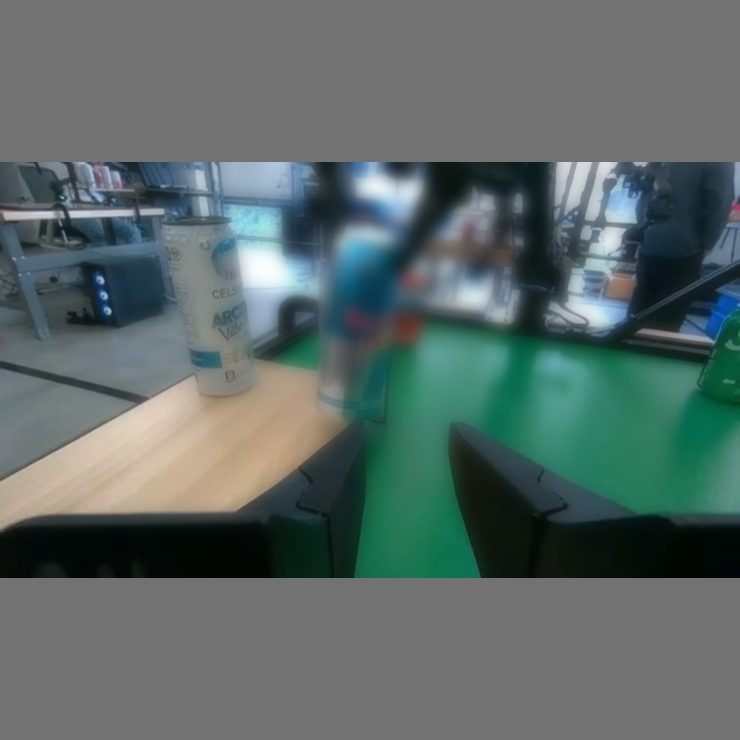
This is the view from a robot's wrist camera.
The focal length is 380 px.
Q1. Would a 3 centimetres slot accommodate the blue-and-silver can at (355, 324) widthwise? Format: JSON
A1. {"estimate": false}

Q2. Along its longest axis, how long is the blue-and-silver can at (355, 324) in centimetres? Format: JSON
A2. {"estimate_cm": 14}

